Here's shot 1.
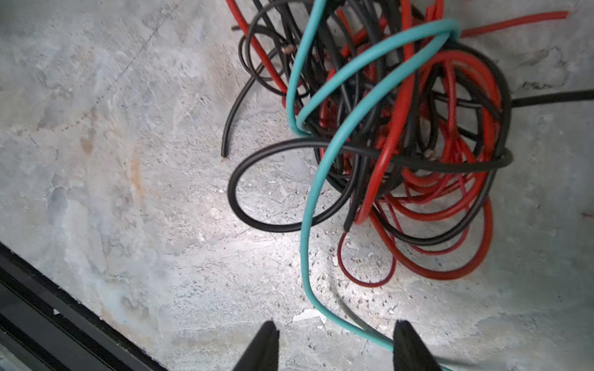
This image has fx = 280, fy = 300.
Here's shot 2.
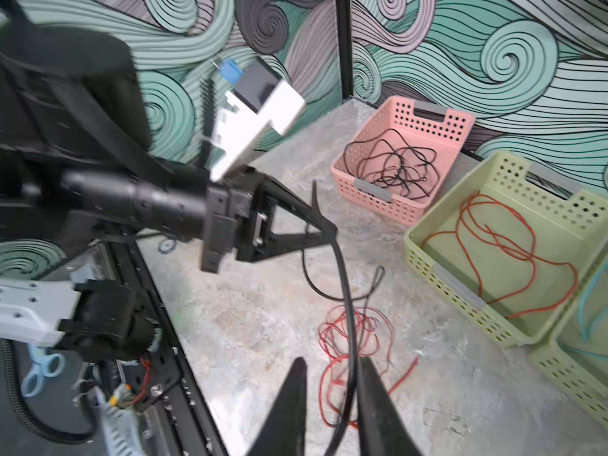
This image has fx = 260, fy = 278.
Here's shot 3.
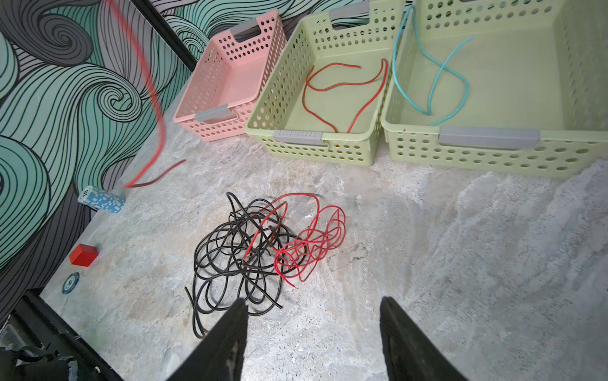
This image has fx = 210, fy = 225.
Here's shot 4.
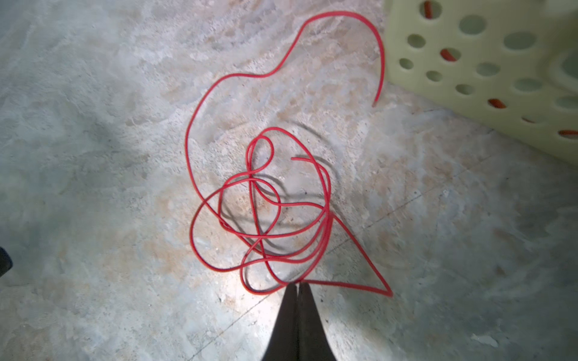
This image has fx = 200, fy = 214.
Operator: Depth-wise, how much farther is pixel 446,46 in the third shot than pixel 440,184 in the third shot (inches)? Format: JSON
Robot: {"value_in": 3.8}
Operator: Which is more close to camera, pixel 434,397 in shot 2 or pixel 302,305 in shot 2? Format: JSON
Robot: {"value": "pixel 434,397 in shot 2"}
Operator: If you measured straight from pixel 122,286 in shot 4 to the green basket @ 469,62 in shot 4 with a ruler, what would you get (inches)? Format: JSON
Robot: {"value_in": 9.5}
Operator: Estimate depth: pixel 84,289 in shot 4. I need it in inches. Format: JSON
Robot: {"value_in": 6.2}
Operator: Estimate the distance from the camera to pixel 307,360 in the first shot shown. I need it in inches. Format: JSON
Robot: {"value_in": 6.8}
